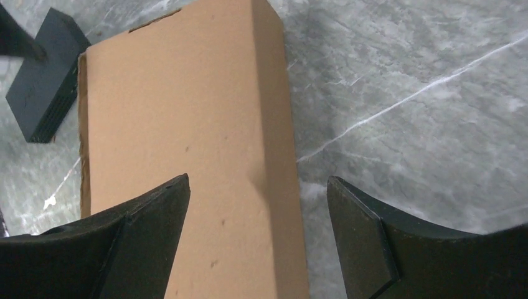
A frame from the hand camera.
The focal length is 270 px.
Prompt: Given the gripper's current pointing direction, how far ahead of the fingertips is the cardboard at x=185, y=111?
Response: Roughly 6.8 centimeters.

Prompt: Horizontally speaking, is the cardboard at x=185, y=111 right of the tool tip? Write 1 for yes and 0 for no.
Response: 0

